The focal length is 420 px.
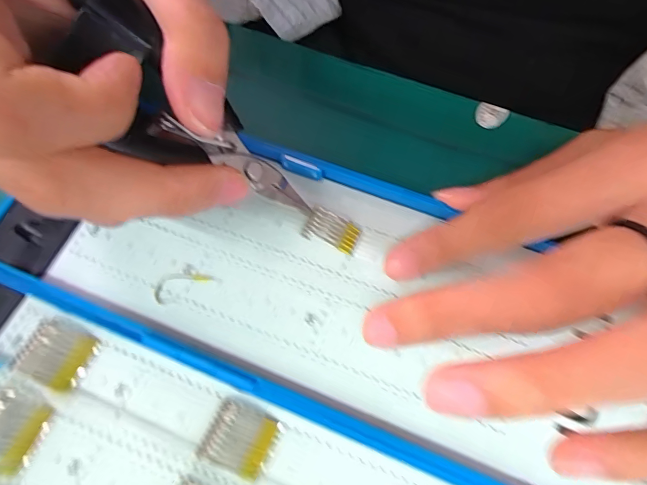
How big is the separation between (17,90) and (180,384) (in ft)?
0.33

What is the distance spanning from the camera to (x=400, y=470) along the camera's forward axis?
133mm

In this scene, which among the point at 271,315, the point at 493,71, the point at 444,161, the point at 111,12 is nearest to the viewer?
the point at 111,12

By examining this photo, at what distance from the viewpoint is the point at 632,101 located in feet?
0.76

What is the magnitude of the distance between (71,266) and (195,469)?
0.09 metres

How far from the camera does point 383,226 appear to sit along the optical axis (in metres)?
0.17

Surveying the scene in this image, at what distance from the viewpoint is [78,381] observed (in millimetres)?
148

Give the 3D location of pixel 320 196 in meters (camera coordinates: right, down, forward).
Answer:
(-0.001, -0.019, 0.172)

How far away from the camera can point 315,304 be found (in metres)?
0.15

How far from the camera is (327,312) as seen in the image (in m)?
0.15

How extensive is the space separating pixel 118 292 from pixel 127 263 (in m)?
0.01

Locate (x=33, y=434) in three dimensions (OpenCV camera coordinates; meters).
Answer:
(-0.094, 0.063, 0.141)

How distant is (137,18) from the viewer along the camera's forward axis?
125mm

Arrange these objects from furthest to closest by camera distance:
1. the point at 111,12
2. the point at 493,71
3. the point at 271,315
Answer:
the point at 493,71, the point at 271,315, the point at 111,12

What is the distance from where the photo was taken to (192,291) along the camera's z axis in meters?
0.16

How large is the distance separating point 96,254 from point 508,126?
180 mm

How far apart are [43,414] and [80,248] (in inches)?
2.37

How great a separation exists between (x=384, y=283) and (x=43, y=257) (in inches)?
5.13

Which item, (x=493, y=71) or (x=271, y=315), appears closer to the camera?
(x=271, y=315)

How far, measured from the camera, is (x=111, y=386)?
0.482 feet

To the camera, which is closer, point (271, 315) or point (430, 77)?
point (271, 315)

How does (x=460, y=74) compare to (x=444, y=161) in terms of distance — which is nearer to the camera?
(x=444, y=161)

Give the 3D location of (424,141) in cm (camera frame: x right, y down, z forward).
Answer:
(4.5, -4.5, 18.6)
